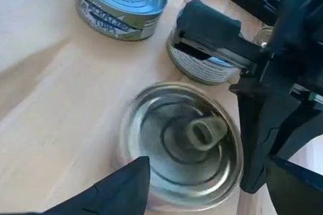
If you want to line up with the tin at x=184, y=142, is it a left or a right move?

left

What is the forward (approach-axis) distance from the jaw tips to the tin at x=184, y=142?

5.0 cm

